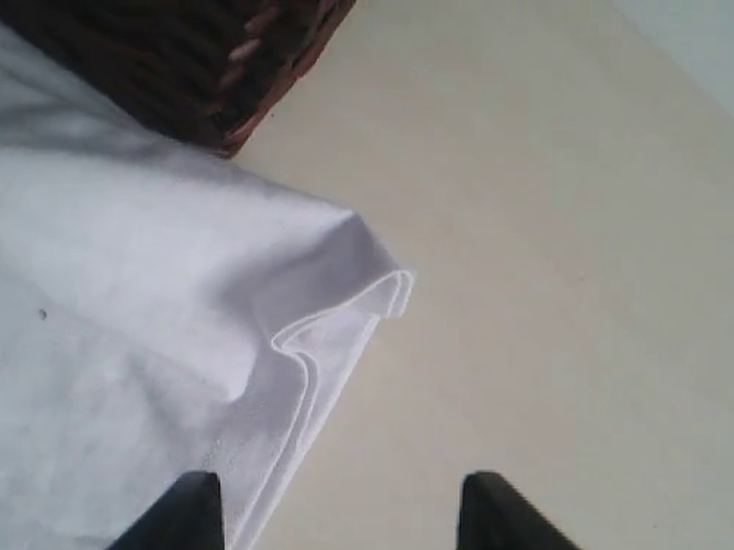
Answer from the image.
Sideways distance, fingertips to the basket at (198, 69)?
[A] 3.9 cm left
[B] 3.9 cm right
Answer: [A] 3.9 cm left
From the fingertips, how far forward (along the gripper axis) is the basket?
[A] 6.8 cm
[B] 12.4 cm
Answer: [B] 12.4 cm
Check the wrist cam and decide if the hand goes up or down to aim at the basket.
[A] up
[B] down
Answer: [A] up
